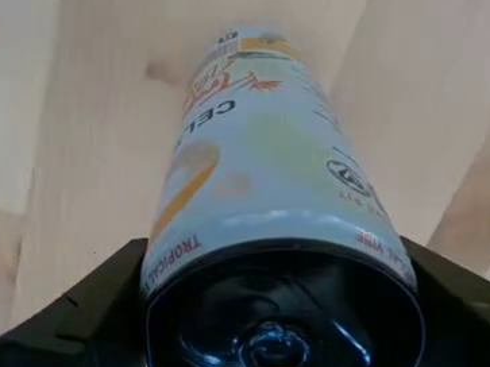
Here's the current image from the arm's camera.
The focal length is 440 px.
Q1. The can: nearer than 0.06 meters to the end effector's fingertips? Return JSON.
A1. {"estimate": true}

